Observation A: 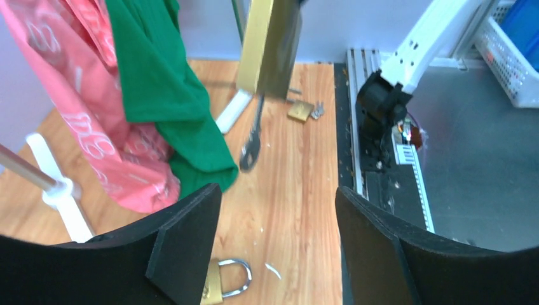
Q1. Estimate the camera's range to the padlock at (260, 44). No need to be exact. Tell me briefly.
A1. Maybe 10 centimeters.

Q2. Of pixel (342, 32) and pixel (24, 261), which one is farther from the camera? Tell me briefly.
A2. Farther: pixel (342, 32)

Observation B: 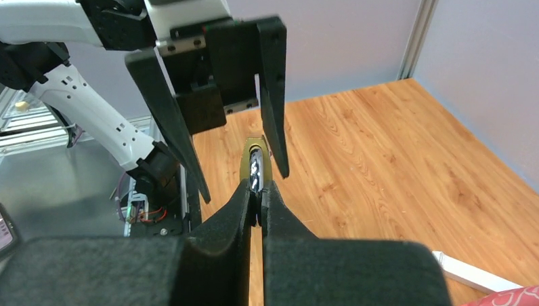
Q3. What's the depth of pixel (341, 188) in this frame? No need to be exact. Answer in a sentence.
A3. It's about 64 centimeters away.

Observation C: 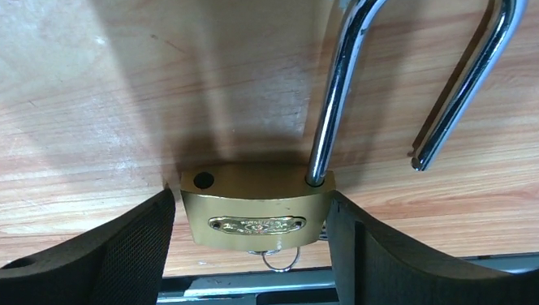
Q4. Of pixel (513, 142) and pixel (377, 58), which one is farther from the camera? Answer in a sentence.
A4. That would be pixel (513, 142).

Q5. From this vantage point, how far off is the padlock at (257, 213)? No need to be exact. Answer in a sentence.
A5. The depth is 13 centimeters.

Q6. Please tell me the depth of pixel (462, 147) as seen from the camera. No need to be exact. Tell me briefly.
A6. Depth: 13 centimeters.

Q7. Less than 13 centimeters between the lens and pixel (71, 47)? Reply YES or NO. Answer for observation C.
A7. YES

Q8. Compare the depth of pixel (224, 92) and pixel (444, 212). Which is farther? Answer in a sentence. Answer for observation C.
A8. It would be pixel (444, 212).

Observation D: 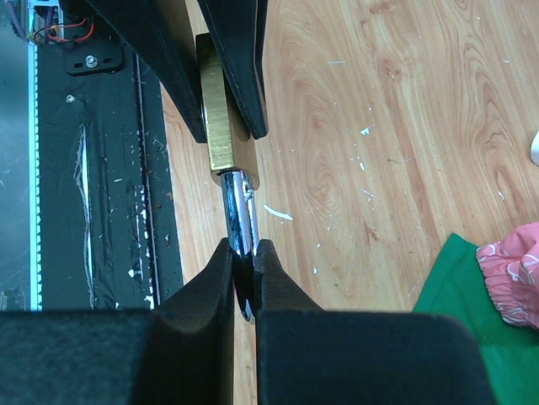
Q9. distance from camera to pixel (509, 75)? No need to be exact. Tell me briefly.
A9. 42 centimeters or so.

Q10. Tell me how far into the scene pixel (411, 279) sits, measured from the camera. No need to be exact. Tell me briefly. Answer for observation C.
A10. Approximately 6 centimeters.

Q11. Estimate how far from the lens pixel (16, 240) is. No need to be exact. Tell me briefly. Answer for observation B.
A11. About 59 centimeters from the camera.

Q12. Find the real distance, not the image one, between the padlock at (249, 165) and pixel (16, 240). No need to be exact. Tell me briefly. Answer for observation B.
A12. roughly 69 centimeters

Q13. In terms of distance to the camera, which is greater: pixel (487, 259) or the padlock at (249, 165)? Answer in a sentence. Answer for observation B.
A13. Pixel (487, 259) is the farther one.

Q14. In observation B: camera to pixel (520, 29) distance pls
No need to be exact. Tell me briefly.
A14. 58 centimeters or so.

